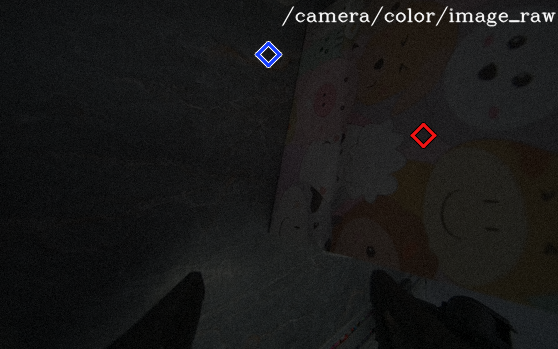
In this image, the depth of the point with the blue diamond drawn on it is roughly 17.1 centimeters.
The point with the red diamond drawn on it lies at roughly 10.0 centimeters from the camera.
